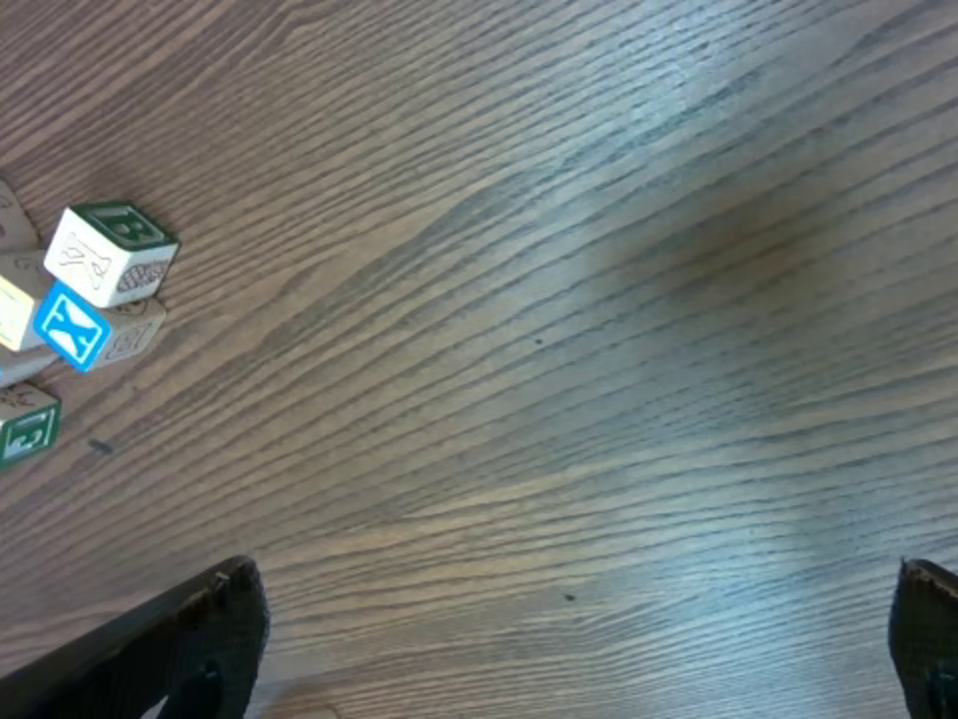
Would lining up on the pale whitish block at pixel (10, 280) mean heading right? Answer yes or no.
no
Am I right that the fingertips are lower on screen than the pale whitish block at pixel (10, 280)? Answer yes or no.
yes
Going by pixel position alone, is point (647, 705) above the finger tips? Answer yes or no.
no
